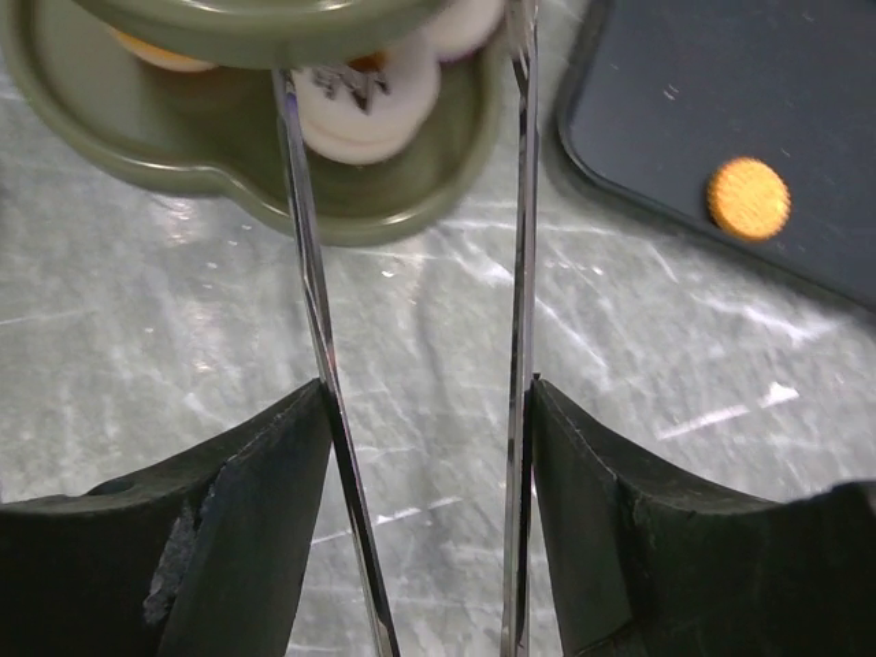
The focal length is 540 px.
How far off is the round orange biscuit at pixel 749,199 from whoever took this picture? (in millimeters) 315 mm.
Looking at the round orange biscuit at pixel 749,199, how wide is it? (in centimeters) 5.0 cm.
